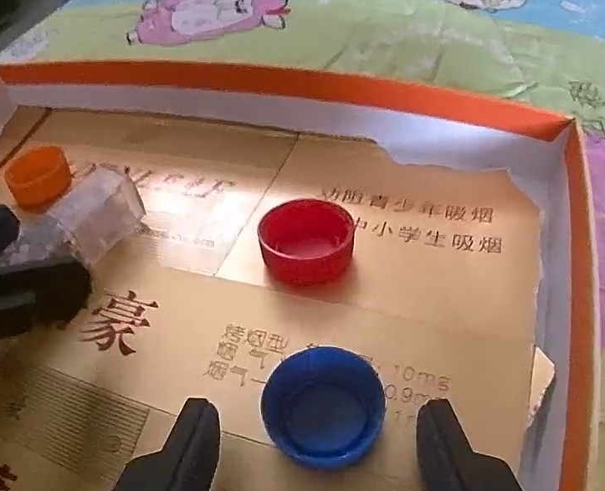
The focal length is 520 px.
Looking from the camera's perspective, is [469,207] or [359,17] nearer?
[469,207]

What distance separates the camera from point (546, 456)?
0.369 feet

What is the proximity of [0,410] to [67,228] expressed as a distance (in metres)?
0.07

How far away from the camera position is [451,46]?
0.28 m

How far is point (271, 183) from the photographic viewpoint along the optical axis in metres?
0.20

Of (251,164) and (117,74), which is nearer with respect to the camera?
(251,164)

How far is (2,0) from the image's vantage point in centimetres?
218.3

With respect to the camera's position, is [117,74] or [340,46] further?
[340,46]

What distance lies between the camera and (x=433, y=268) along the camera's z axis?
0.16 m

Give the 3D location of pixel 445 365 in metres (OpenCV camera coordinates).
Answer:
(0.040, 0.034, 0.139)

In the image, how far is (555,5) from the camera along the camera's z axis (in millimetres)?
336

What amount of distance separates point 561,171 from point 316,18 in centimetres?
20.5

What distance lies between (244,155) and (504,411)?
0.14 m

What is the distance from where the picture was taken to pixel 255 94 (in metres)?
0.21

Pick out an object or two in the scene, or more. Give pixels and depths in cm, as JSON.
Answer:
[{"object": "red cap", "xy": [307, 241], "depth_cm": 17.2}, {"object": "blue cap", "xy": [324, 406], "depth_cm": 12.8}, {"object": "orange cap", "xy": [39, 176], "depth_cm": 21.3}]

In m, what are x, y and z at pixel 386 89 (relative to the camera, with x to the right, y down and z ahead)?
(0.032, -0.061, 0.194)

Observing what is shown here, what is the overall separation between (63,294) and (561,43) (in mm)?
317

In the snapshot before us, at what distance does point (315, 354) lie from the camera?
0.13 meters
